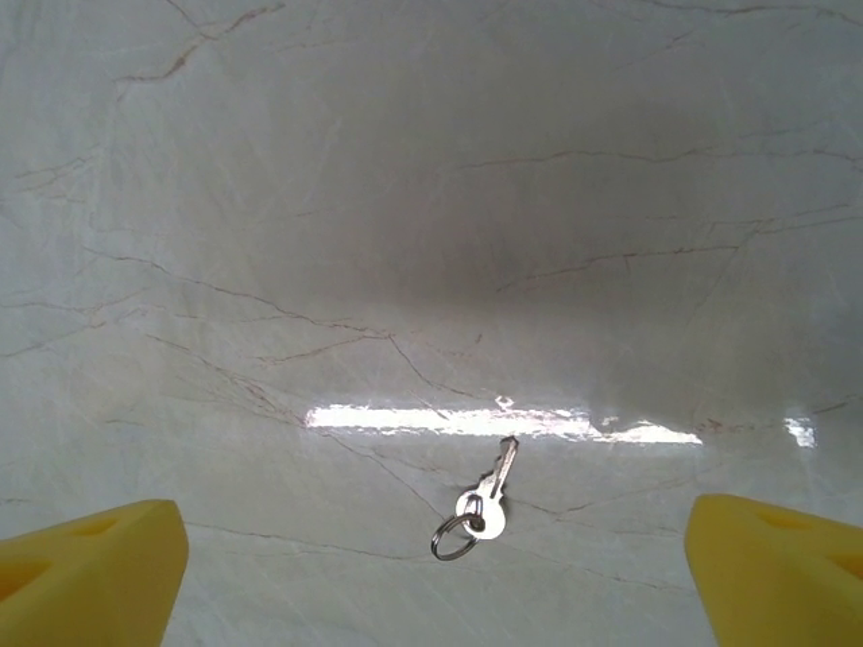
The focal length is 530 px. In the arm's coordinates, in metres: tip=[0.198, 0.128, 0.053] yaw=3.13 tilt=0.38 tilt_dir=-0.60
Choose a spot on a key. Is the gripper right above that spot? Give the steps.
Key: pixel (490, 491)
Spot straight below the gripper: (489, 421)
Gap right in the picture ~ 0.000 m
Gap up in the picture ~ -0.020 m
Picture right, in the arm's axes = (cos(yaw), sin(yaw)) = (cos(3.13), sin(3.13)) = (-1.000, 0.012)
Picture up, in the arm's axes = (-sin(yaw), cos(yaw)) = (-0.012, -1.000)
Move = gap right * picture right + gap up * picture up = 0.000 * (-1.000, 0.012) + (-0.020) * (-0.012, -1.000) = (0.000, 0.020) m
New position = tip + move = (0.198, 0.128) + (0.000, 0.020) = (0.198, 0.148) m
Length of the move = sqrt(0.000**2 + 0.020**2) = 0.02000 m
Lined up (within 0.02 m)? 0.02000 >= 0.02, so no
